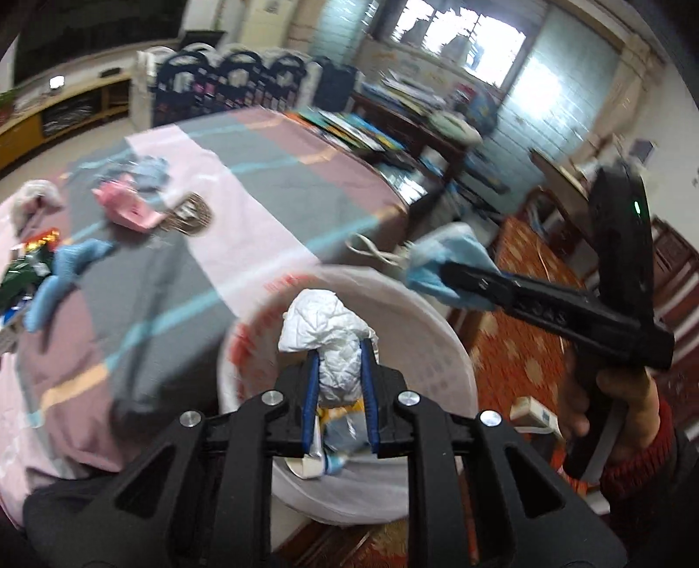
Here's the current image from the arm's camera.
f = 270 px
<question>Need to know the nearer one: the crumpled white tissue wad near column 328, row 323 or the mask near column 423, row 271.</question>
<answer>The crumpled white tissue wad is closer.</answer>
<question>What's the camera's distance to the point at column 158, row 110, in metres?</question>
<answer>I'd say 1.008 m.</answer>
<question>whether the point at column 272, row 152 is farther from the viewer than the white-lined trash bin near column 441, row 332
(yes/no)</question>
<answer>yes</answer>
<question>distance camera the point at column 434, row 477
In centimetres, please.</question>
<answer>Roughly 4.5 cm from the viewpoint.</answer>
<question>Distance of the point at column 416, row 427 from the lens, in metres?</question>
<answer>Maybe 0.064 m.</answer>
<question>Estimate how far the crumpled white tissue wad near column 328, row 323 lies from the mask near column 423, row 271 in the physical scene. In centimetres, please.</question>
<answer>About 10.4 cm.</answer>
